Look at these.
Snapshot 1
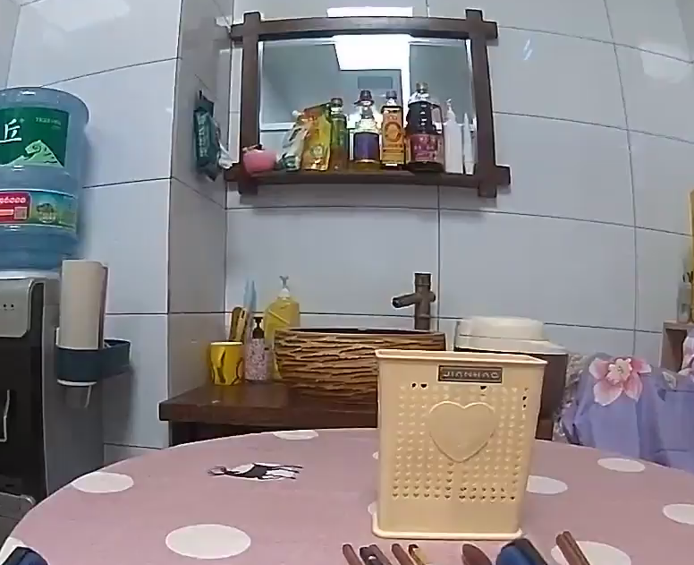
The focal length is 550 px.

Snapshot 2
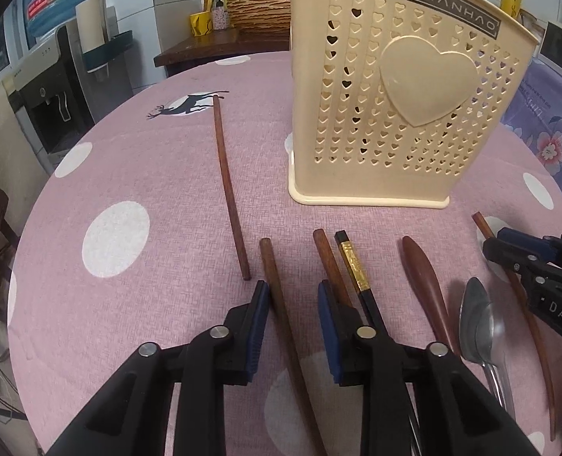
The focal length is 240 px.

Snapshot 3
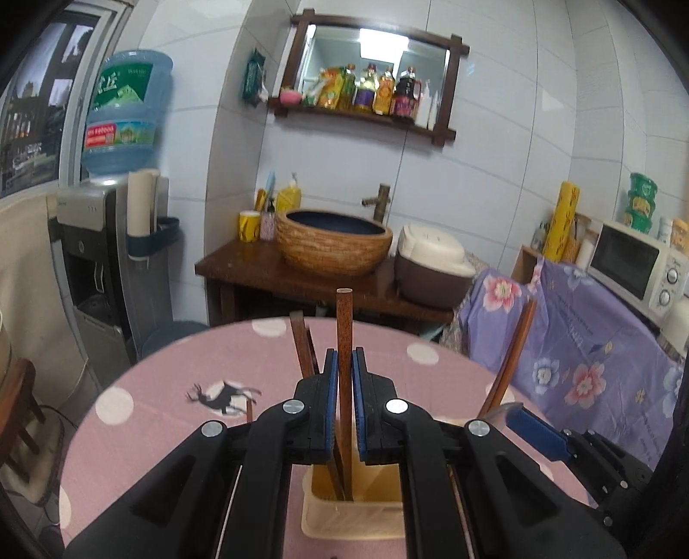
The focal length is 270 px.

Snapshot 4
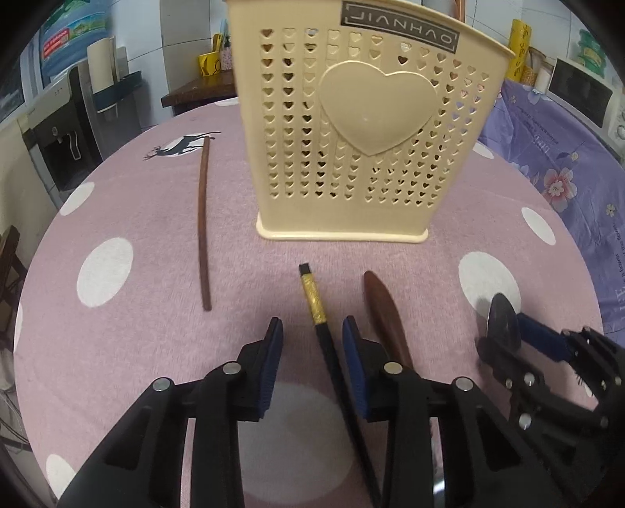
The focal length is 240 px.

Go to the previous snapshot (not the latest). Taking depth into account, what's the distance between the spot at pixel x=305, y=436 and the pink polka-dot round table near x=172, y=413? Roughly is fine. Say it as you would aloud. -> thirty-three centimetres
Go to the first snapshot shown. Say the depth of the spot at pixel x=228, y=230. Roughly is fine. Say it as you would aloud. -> one hundred fifty-four centimetres
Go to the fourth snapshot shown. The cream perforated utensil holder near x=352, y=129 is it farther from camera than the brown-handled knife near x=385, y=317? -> no
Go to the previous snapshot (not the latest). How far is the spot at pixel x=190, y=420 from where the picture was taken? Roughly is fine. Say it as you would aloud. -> twenty-eight centimetres
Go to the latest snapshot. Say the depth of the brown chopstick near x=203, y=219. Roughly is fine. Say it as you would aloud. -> eighteen centimetres
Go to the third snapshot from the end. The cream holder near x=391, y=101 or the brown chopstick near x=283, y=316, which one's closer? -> the cream holder
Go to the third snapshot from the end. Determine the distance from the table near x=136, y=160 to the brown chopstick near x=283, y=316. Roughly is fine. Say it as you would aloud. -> twenty-one centimetres
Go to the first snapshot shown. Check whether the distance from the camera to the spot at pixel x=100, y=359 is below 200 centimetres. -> yes
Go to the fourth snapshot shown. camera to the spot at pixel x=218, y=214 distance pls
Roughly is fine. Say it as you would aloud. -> eighteen centimetres
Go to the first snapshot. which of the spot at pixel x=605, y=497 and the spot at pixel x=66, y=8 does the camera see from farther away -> the spot at pixel x=66, y=8
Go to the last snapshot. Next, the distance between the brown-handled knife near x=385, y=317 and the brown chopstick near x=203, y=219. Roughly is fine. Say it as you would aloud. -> fifteen centimetres
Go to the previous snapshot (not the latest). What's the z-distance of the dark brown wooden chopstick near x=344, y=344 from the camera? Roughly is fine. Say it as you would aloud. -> twelve centimetres
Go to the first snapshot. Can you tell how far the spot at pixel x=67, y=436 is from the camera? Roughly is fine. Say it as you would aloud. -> ninety-six centimetres
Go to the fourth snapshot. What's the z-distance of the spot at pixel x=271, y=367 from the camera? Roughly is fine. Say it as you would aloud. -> nine centimetres
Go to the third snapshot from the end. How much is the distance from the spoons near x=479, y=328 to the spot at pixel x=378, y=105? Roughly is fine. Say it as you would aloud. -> fourteen centimetres
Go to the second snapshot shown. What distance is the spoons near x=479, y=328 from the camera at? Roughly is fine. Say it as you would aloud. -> nine centimetres
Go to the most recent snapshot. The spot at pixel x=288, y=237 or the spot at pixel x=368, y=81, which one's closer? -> the spot at pixel x=368, y=81
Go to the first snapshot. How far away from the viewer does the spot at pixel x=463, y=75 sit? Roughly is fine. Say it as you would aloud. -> one hundred fifty-three centimetres
